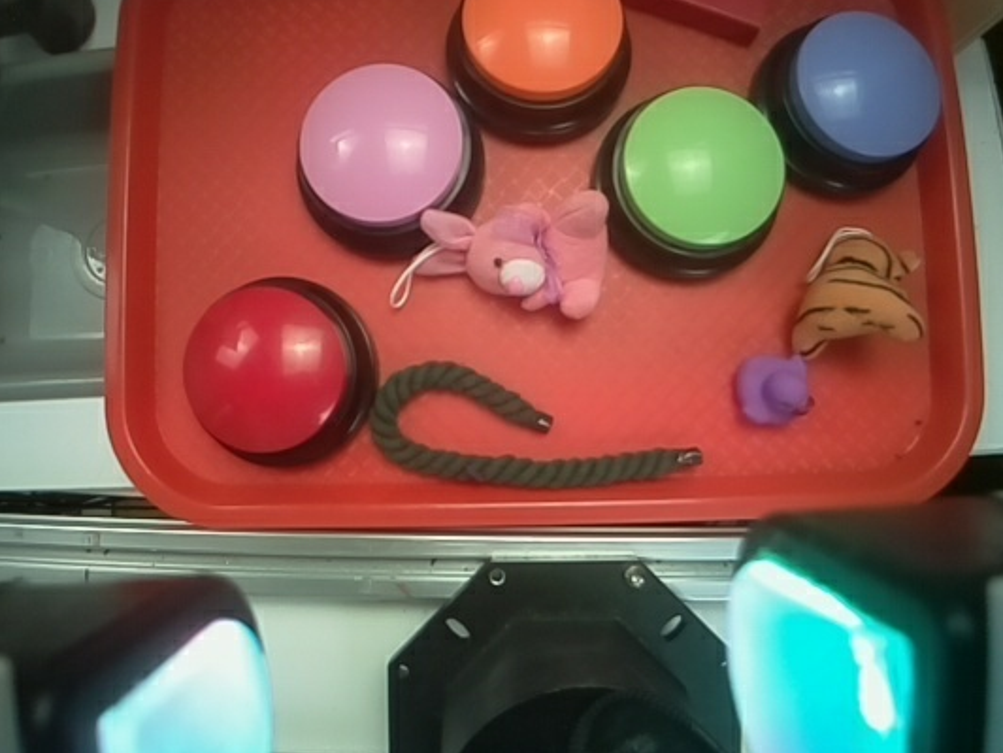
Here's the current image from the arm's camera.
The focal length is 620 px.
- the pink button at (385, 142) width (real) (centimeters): 7.2
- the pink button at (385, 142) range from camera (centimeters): 25.7
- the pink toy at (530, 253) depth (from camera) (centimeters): 26.2
